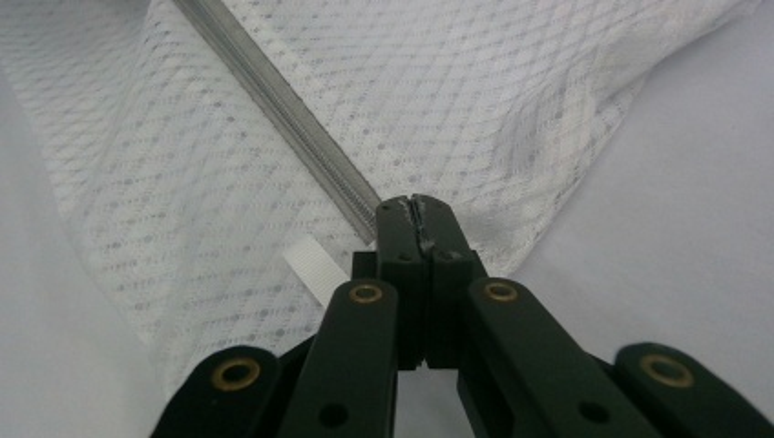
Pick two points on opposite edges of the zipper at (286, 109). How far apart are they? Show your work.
Actual size ≈ 1.2 cm
Edge pixels: (272, 121), (299, 99)
Size in pixels = √((299 - 272)² + (121 - 99)²) = 35 px
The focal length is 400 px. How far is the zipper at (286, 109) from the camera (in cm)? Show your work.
Depth = focal length · actual size / size in pixels = 400 · 1.2 / 35 = 13.7 cm
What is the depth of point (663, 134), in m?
0.118
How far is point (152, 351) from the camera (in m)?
0.114
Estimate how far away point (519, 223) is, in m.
0.108
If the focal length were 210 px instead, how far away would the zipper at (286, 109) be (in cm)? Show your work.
Depth = focal length · actual size / size in pixels = 210 · 1.2 / 35 = 7.2 cm
